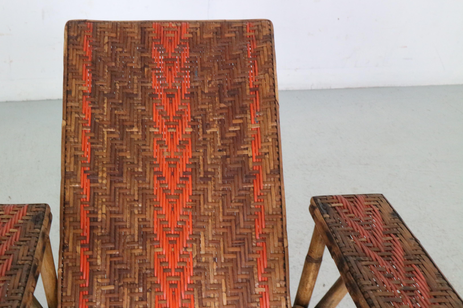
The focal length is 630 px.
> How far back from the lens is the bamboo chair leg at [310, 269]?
1.24m
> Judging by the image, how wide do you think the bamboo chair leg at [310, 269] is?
0.03m
